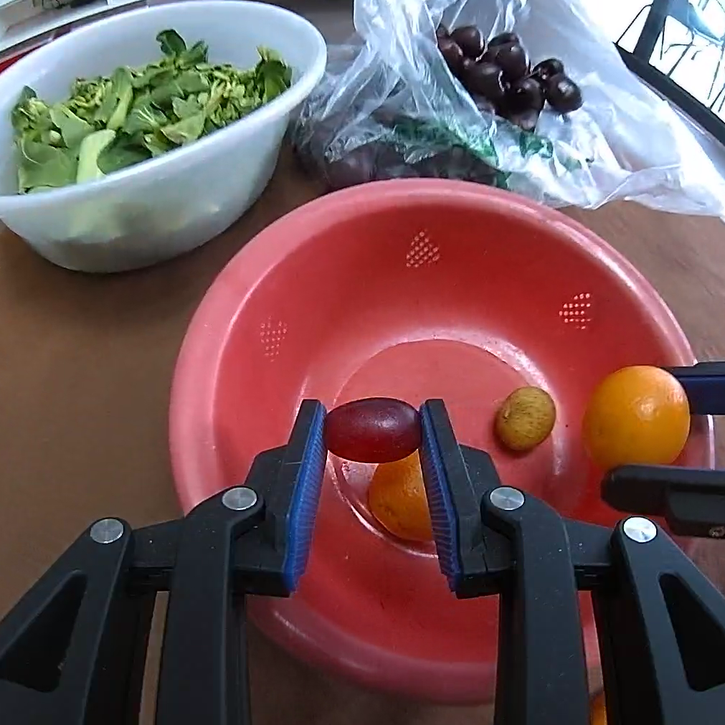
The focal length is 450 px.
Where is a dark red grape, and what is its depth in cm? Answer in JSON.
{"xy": [367, 429], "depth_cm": 11.4}
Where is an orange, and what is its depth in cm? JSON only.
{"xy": [637, 419], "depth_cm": 11.0}
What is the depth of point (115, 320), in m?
0.198
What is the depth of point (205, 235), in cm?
21.8
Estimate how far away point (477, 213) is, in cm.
19.0
